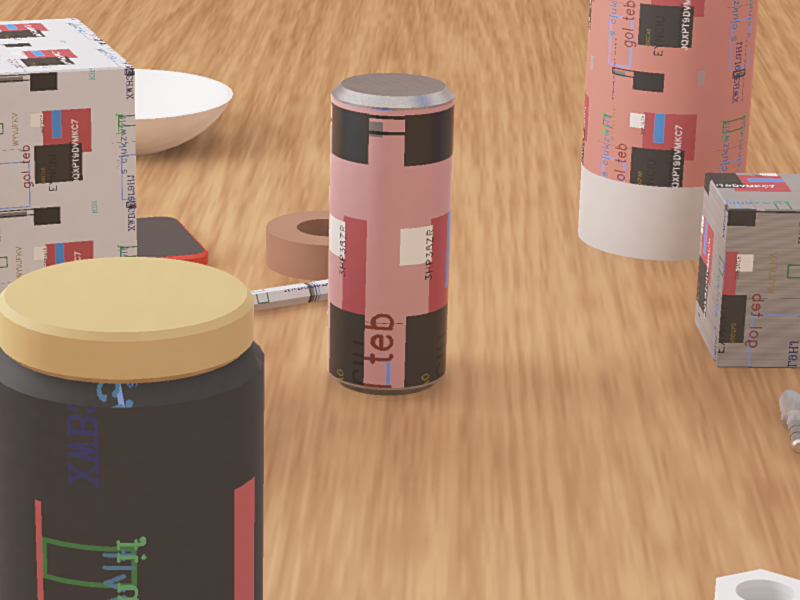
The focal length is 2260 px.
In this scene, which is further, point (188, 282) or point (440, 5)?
point (440, 5)

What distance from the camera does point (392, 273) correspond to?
38.18 inches

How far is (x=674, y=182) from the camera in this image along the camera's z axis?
46.41 inches

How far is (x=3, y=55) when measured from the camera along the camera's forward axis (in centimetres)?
87.6

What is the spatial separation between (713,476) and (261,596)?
29.0 cm

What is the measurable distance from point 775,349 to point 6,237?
36.6 cm

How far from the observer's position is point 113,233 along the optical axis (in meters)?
0.88

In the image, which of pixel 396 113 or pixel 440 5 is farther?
pixel 440 5

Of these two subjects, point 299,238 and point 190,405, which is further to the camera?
point 299,238

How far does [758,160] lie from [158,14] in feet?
1.91

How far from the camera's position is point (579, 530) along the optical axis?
2.820ft

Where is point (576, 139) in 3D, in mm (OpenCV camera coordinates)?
(112, -102, 1435)

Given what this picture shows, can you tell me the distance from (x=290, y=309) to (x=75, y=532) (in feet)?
1.55

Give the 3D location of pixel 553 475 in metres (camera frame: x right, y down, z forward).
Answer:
(0.062, 0.071, 0.910)

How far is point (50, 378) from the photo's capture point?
62.7 cm

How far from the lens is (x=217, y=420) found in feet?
2.08

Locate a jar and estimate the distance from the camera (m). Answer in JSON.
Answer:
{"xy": [130, 433], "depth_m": 0.623}

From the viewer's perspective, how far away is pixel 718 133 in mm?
1177
